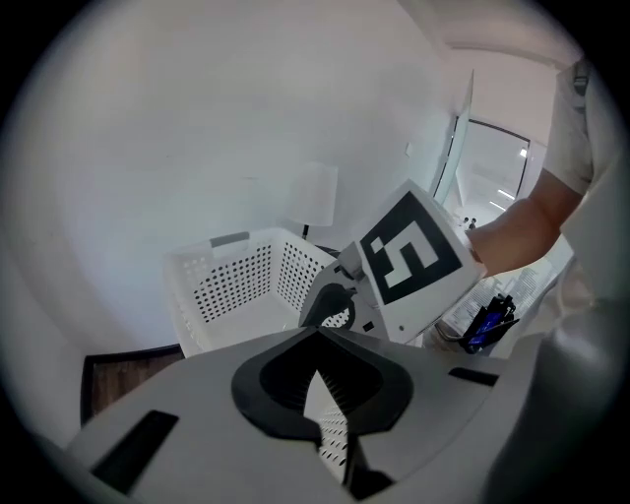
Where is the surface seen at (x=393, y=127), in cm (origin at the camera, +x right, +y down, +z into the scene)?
(46.9, -76.1, 67.5)

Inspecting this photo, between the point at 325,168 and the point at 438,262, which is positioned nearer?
the point at 438,262

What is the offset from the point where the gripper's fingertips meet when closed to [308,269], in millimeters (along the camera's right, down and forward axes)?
(-23, -18, 217)

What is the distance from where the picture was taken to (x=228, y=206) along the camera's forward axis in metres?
0.498

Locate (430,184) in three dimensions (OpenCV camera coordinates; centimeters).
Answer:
(121.6, -72.8, 125.5)

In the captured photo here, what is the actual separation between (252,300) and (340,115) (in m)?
0.806

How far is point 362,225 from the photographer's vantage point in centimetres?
10.9

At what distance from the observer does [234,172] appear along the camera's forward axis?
449 millimetres

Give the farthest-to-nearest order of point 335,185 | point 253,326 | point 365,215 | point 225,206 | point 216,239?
point 365,215 > point 225,206 > point 335,185 > point 253,326 > point 216,239

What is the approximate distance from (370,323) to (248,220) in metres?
0.587

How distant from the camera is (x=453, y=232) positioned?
0.058 m

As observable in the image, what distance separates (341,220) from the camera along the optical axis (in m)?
0.860

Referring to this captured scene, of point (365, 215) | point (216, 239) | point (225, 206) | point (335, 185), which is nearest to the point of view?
point (216, 239)

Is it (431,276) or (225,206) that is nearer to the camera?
(431,276)

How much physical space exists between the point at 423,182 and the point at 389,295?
1640 millimetres

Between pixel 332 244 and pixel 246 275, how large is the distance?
0.662 meters

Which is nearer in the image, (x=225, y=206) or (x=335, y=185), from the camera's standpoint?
(x=335, y=185)

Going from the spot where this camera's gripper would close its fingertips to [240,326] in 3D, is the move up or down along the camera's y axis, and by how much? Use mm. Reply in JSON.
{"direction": "down", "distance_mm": 131}

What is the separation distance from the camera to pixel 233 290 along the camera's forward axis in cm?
32.1

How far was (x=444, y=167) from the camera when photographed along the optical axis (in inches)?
47.11

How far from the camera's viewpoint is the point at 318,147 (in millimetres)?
556

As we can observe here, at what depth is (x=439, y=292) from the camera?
60 mm

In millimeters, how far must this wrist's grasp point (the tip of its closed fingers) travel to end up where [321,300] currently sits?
63

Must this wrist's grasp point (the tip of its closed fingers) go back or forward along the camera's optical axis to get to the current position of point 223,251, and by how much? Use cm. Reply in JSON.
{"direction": "forward", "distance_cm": 15.2}

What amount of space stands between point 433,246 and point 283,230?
314mm

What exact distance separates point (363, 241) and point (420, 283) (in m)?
0.050

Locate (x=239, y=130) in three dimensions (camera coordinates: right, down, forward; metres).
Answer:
(-0.252, -0.409, 0.378)
